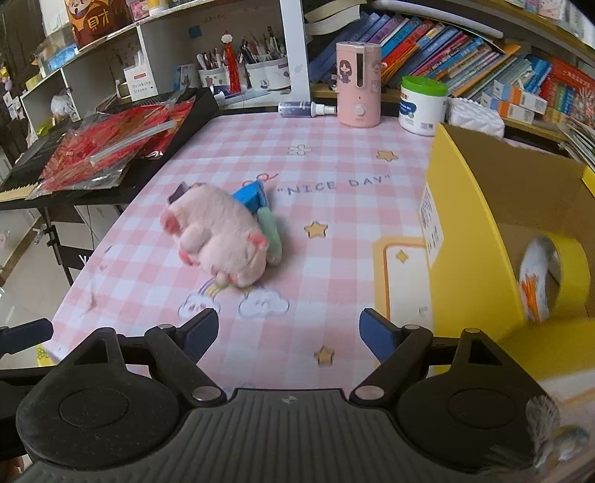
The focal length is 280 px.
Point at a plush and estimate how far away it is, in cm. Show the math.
Location: (219, 237)
Edges: (172, 202), (263, 271)
Apparent size = √((263 - 172)² + (271 - 202)²) = 114 px
Real size ≈ 10.3 cm
Distance from the camera = focal length · real size / apparent size = 280 · 10.3 / 114 = 25.3 cm
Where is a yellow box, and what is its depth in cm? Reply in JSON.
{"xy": [492, 195], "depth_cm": 25.7}
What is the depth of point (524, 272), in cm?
19.8
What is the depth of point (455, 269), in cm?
18.0
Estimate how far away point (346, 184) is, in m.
0.36
